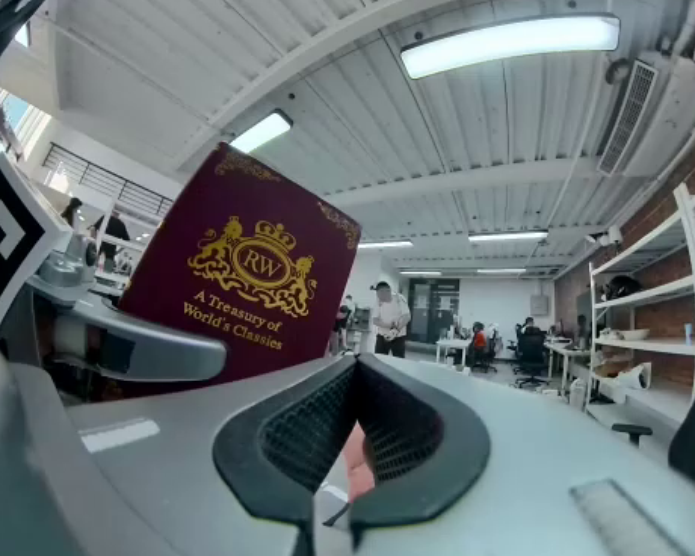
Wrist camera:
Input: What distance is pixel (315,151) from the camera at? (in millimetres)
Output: roughly 2409 mm
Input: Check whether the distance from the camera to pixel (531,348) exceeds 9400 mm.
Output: no
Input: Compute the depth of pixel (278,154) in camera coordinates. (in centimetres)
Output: roughly 254.6 cm
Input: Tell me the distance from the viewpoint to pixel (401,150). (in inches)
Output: roughly 85.4 in
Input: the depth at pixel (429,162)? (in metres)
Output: roughly 2.283 m
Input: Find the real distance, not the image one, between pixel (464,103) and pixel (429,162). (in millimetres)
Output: roughly 882 mm
